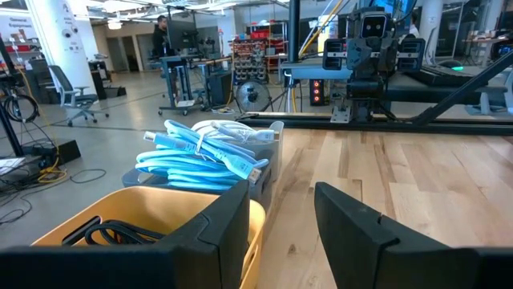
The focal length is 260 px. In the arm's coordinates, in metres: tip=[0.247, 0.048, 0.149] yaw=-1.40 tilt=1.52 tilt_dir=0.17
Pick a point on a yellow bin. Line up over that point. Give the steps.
Yellow bin: at (157, 209)
Where the gripper would land: below the image
Error right in the image ≈ -0.155 m
Error up in the image ≈ 0.184 m
Image right, in the arm's axes = (cos(yaw), sin(yaw)) = (cos(-1.40), sin(-1.40)) = (0.170, -0.985)
Image up, in the arm's axes = (-sin(yaw), cos(yaw)) = (0.985, 0.170)
Move = error right × image right + error up × image up = -0.155 × (0.170, -0.985) + 0.184 × (0.985, 0.170) = (0.155, 0.184) m
Target = tip + move = (0.247, 0.048) + (0.155, 0.184) = (0.402, 0.232) m
Distance to move = √(0.155² + 0.184²) = 0.241 m
Lined up before moving (within 0.02 m)? 0.241 ≥ 0.02, so no
